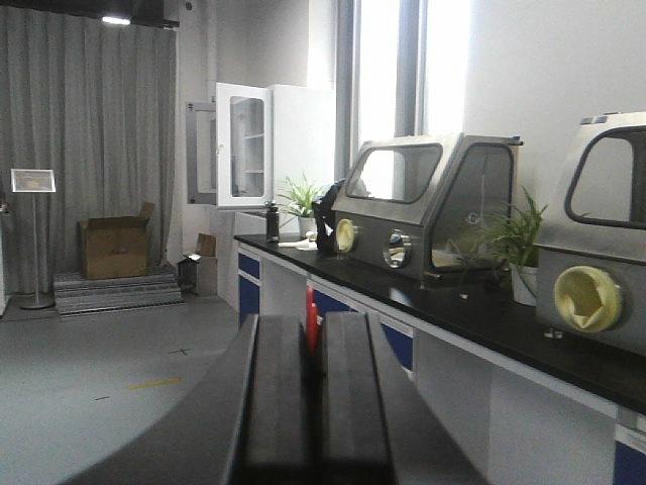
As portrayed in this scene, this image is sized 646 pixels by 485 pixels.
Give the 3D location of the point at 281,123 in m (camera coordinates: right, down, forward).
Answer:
(-0.201, -0.646, 3.303)

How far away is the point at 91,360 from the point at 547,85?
283.1 centimetres

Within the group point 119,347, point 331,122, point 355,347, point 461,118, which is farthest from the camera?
point 331,122

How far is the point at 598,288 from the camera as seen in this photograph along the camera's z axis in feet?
3.668

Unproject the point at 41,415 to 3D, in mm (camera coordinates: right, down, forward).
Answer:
(-1254, 905, 2341)

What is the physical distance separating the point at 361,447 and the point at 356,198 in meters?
2.126

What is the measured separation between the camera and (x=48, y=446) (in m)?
2.079

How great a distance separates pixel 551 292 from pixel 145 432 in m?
1.332

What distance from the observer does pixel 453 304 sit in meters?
1.576

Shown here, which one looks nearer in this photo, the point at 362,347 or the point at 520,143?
the point at 362,347

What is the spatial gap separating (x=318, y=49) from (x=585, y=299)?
124.63 inches

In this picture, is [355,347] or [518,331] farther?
[518,331]

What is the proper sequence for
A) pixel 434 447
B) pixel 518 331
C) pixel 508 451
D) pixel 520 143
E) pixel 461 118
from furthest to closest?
1. pixel 461 118
2. pixel 520 143
3. pixel 508 451
4. pixel 518 331
5. pixel 434 447

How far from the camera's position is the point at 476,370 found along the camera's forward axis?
1.668 m

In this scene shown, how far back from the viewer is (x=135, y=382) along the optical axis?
2.727 m

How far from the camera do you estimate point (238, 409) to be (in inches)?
3.26

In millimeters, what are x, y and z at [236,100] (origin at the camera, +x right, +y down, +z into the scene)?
(-475, -767, 3174)

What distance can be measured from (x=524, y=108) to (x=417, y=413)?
216.9 cm

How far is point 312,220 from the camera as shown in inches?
120.46

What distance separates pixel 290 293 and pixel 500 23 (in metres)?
1.760

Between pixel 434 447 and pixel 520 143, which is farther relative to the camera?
pixel 520 143

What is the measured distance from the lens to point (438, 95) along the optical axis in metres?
3.040

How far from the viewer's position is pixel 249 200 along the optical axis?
10.695ft
